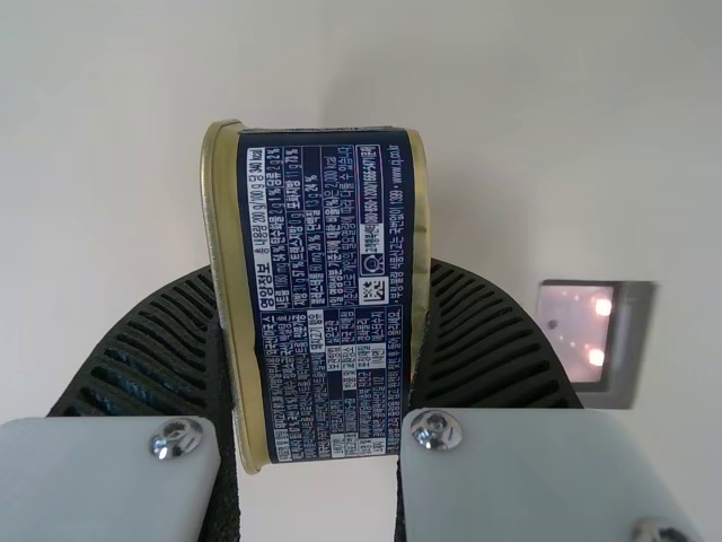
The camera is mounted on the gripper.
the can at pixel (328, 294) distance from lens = 10 centimetres
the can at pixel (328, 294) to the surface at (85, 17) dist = 16 centimetres
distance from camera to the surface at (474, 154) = 18 centimetres
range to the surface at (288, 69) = 17 centimetres
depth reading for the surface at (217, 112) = 17 centimetres
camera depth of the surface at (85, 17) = 17 centimetres
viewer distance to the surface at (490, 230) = 19 centimetres
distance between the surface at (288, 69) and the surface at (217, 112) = 3 centimetres
